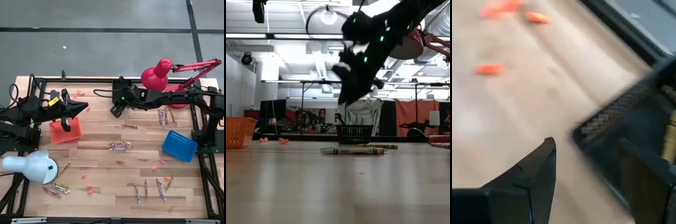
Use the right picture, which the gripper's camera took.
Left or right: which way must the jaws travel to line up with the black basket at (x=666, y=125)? Right.
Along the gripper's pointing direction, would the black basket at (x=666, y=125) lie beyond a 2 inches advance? Yes.
